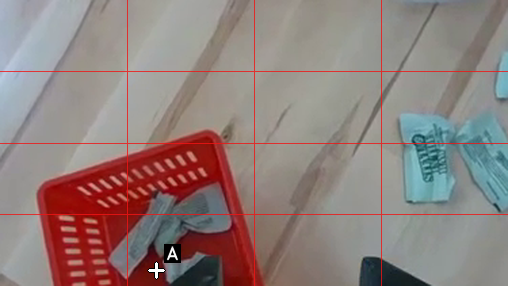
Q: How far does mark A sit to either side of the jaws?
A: left: 3.0 inches
